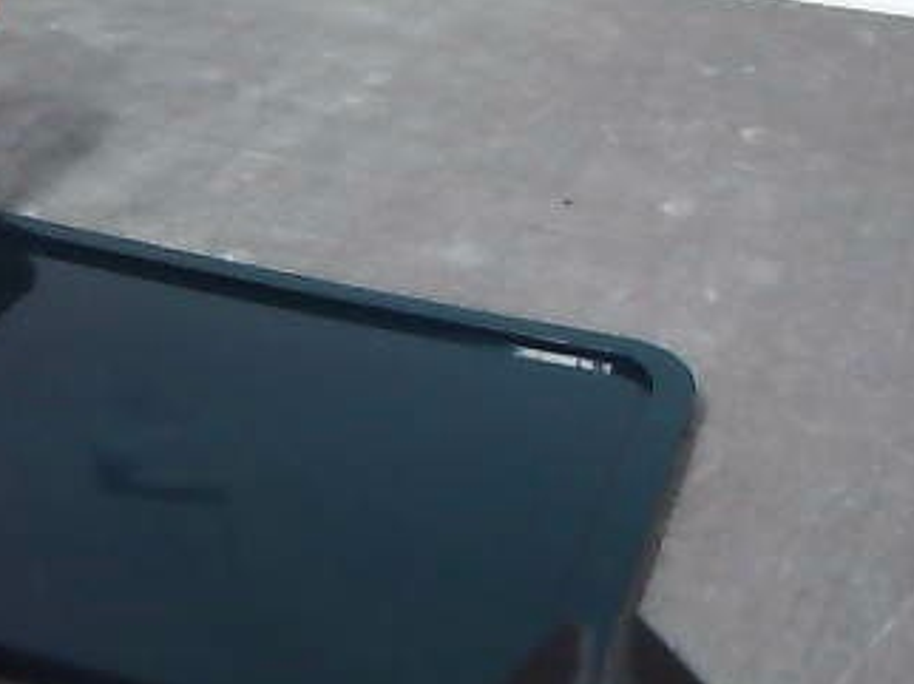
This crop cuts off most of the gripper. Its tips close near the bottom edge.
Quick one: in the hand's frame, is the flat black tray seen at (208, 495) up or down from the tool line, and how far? Down 7.7 centimeters
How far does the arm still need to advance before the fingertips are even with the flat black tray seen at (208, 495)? 18.0 centimeters
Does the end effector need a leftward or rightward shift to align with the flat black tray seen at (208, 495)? Left
